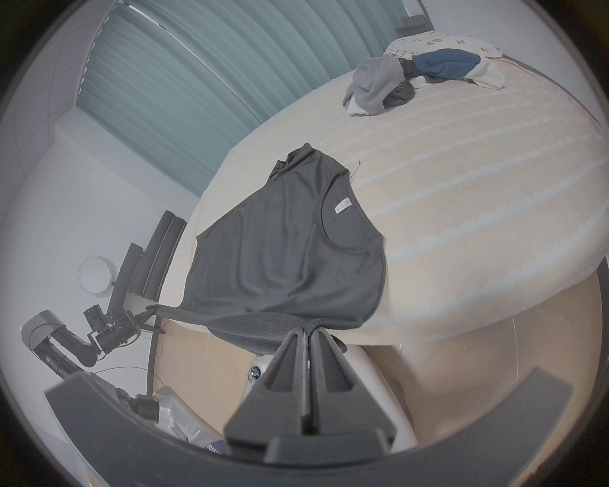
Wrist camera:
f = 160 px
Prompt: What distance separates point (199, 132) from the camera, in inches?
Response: 56.6 in

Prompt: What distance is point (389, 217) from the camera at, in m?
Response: 0.223 m

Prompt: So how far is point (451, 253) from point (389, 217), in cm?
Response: 9.8 cm

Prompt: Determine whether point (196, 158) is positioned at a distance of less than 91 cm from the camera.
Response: Nope

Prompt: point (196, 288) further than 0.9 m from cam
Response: Nope

